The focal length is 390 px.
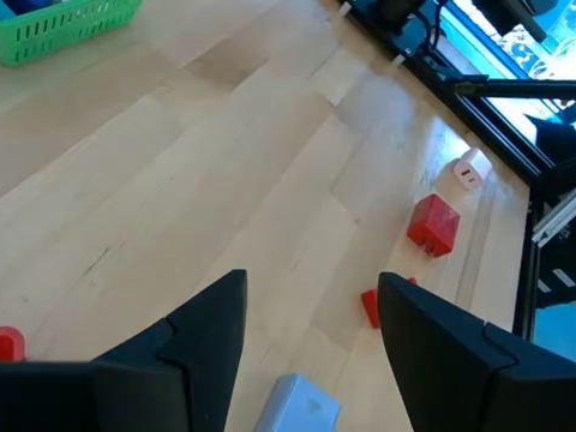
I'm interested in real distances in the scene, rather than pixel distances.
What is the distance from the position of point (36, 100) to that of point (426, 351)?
0.326 meters

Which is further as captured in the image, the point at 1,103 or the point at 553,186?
the point at 553,186

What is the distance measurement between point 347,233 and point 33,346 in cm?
27.8

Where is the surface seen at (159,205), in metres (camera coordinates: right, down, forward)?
(-0.102, -0.008, 0.304)

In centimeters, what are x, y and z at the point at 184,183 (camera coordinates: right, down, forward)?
(-8.8, -2.8, 32.4)

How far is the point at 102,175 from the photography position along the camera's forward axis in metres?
0.291

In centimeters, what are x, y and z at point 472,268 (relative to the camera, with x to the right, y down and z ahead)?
(22.1, 6.3, 47.4)

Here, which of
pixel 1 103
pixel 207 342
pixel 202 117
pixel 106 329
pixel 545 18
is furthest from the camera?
pixel 545 18

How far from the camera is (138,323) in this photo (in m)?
0.262

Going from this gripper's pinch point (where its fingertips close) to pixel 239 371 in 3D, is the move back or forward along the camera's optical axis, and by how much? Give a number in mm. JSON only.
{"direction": "forward", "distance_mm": 174}

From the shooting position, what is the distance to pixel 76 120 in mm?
298

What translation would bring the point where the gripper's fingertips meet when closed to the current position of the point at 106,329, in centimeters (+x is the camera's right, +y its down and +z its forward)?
(-12.7, 5.5, 14.1)

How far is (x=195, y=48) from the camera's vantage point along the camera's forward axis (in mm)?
393

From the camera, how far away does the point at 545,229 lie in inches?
22.19

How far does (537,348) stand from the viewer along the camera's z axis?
0.214ft

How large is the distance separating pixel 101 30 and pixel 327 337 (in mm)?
334

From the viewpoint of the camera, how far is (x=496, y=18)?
0.801 m

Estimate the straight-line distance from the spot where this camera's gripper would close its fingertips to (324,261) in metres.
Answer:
0.257

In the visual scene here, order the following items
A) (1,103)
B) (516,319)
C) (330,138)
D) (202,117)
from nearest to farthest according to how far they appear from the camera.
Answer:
(1,103) < (202,117) < (330,138) < (516,319)

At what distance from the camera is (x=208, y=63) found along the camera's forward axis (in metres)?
0.395

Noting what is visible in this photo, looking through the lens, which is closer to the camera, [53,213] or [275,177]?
[53,213]

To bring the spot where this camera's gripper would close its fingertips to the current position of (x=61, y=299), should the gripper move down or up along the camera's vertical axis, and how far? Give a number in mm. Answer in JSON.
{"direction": "down", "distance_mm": 34}

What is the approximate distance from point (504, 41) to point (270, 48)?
26.85 inches

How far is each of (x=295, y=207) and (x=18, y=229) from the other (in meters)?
0.225

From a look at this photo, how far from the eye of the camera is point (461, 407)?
66 mm

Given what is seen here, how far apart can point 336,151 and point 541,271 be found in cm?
48.7

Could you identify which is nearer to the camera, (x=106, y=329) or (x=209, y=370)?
(x=209, y=370)
